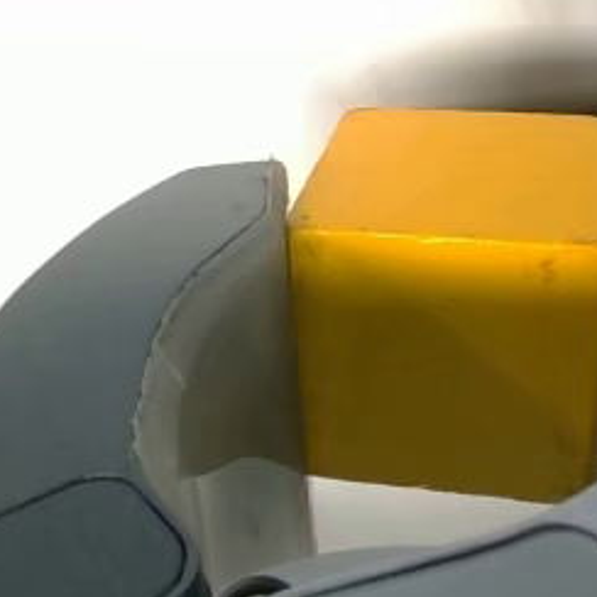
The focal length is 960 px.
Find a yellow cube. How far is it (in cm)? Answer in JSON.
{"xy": [453, 236], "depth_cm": 10.7}
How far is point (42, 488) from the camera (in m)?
0.07
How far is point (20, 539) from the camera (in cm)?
7.1
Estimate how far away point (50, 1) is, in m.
0.23
